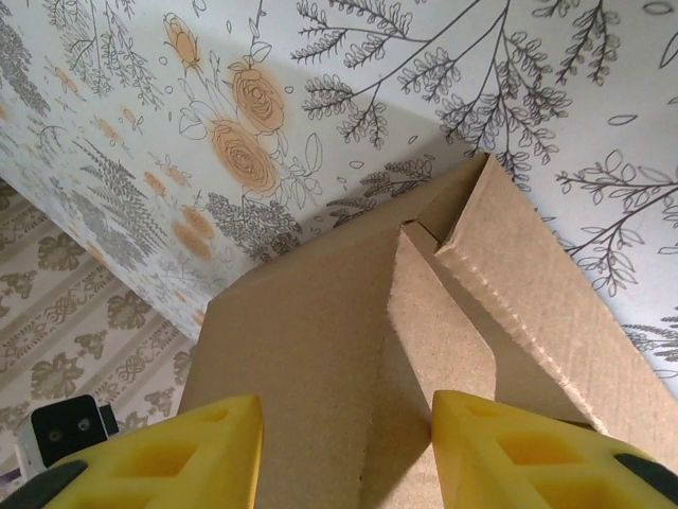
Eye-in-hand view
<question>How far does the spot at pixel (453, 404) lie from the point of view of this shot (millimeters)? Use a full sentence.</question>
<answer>The spot at pixel (453, 404) is at a depth of 80mm.</answer>
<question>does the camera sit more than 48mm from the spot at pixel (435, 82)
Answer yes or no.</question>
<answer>yes</answer>
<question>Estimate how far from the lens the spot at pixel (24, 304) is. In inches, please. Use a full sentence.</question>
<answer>In camera coordinates, the spot at pixel (24, 304) has a depth of 24.6in.</answer>
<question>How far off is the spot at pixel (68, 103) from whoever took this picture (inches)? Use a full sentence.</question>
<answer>From the lens, the spot at pixel (68, 103) is about 10.8in away.</answer>
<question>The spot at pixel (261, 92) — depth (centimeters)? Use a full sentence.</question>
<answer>The camera is separated from the spot at pixel (261, 92) by 16.2cm.</answer>
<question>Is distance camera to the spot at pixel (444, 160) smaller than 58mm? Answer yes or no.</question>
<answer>no</answer>
